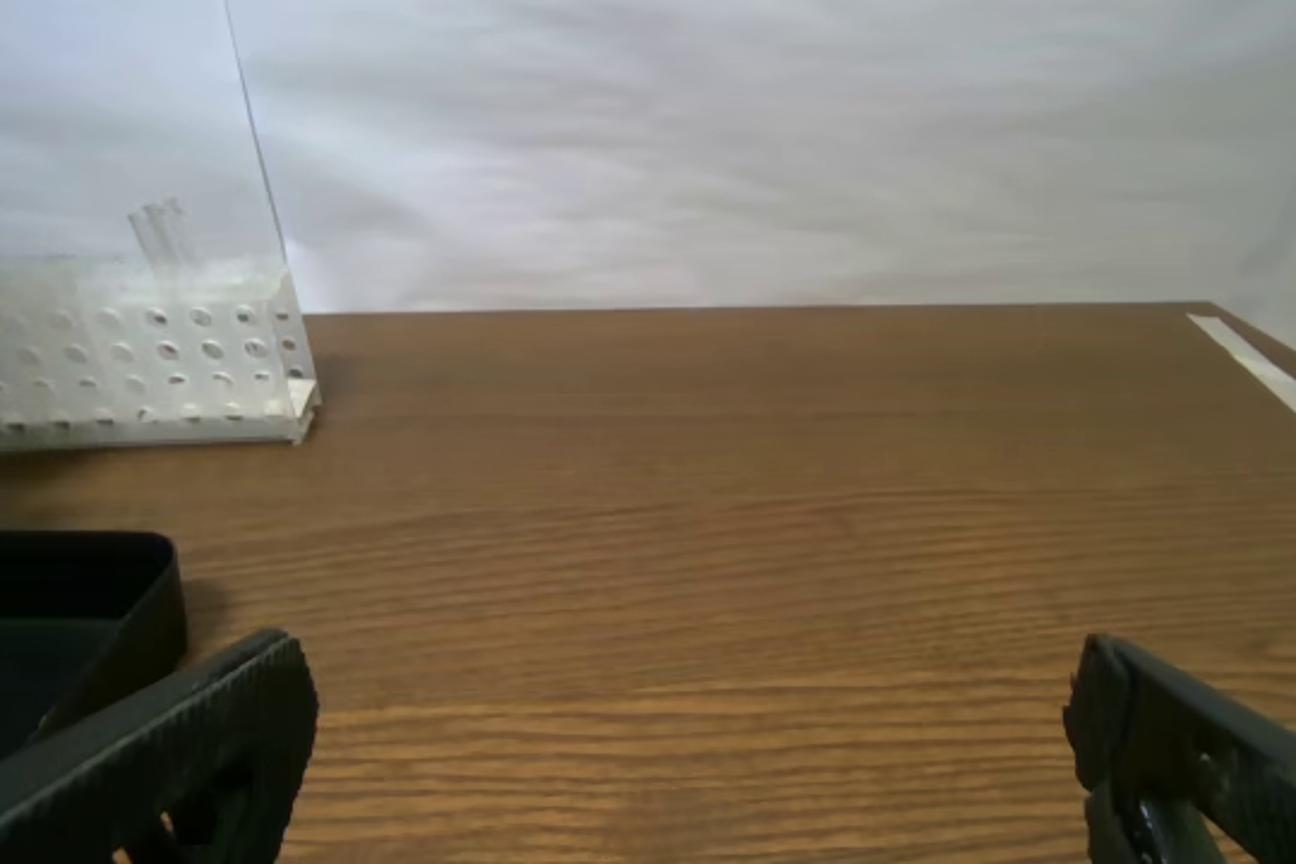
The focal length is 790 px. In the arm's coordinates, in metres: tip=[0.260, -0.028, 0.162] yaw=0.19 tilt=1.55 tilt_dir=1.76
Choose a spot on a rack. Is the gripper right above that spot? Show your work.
Rack: at (128, 361)
Spot straight below the gripper: below the image
Gap right in the image ≈ -0.305 m
Gap up in the image ≈ 0.308 m
Image right, in the arm's axes = (cos(yaw), sin(yaw)) = (cos(0.19), sin(0.19)) = (0.982, 0.189)
Image up, in the arm's axes = (-sin(yaw), cos(yaw)) = (-0.189, 0.982)
Move = gap right × image right + gap up × image up = -0.305 × (0.982, 0.189) + 0.308 × (-0.189, 0.982) = (-0.358, 0.245) m
New position = tip + move = (0.260, -0.028) + (-0.358, 0.245) = (-0.098, 0.217) m
Distance to move = √((-0.358)² + 0.245²) = 0.434 m
Lined up (within 0.02 m)? 0.434 ≥ 0.02, so no
